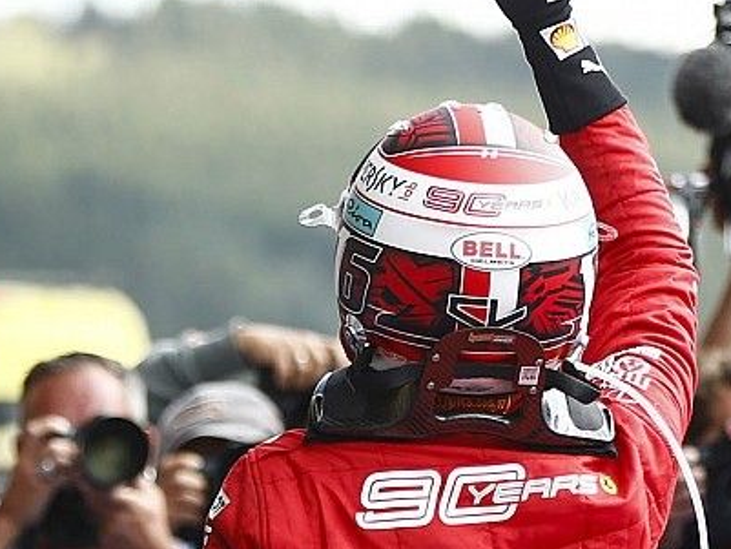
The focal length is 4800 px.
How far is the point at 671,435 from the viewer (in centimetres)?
477

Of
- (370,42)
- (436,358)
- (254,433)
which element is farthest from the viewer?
(370,42)

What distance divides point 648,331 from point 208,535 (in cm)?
69

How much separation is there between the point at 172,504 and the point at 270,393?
126cm

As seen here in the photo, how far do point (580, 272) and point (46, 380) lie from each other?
4091 mm

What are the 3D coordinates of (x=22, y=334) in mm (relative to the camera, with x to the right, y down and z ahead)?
(-1362, 239, 19101)

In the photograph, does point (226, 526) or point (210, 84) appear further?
point (210, 84)

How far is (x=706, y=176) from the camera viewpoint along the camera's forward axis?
26.3 ft

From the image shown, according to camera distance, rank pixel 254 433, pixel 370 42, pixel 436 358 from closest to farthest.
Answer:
pixel 436 358
pixel 254 433
pixel 370 42

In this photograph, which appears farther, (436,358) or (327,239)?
(327,239)

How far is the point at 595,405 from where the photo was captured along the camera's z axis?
458cm

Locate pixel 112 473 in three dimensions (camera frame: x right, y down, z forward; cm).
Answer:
(-40, 31, 759)

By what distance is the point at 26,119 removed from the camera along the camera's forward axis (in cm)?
2113

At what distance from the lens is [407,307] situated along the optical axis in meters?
4.41

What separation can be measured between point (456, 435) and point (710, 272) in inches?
601

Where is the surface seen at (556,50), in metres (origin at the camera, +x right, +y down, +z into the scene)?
(0.20, -0.24, 5.10)

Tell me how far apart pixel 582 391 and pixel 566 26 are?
66 centimetres

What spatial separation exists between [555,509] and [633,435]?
21cm

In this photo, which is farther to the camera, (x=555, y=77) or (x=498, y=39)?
(x=498, y=39)

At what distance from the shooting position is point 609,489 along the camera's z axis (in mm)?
4541

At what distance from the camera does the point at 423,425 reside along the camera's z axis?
4.44m

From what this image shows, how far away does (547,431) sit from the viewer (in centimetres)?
448

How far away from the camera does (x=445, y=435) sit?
14.6 ft
